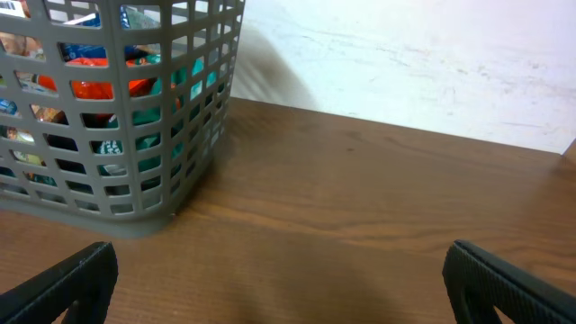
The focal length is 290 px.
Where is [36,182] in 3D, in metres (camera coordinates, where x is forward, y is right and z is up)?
(0.256, -0.221, -0.019)

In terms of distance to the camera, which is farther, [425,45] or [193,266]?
[425,45]

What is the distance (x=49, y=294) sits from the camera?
0.206ft

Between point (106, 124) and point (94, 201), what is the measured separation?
76 mm

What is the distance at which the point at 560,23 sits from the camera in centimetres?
49.1

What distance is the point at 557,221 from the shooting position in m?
0.414

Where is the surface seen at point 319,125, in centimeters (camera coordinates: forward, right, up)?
(56.7, 6.5, 6.8)

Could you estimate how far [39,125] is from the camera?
20.6 cm

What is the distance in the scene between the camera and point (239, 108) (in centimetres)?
58.1

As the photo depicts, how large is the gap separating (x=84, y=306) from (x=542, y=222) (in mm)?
533

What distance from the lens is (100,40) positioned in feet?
0.541

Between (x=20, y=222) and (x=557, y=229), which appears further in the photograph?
(x=557, y=229)

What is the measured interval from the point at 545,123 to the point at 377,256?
53.5 cm

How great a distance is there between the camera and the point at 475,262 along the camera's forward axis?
3.12 inches

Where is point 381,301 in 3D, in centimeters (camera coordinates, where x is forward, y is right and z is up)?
(27.3, 9.0, -13.2)

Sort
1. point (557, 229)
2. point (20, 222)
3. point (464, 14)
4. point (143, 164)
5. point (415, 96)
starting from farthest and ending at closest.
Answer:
1. point (415, 96)
2. point (464, 14)
3. point (557, 229)
4. point (20, 222)
5. point (143, 164)

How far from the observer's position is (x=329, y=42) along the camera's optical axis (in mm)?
546

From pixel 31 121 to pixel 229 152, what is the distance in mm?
260

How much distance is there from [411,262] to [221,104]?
0.940 ft

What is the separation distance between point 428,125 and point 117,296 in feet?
2.002

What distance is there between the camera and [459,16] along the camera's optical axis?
0.500 metres

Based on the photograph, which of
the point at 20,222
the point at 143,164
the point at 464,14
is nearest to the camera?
the point at 143,164

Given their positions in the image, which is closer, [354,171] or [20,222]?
[20,222]
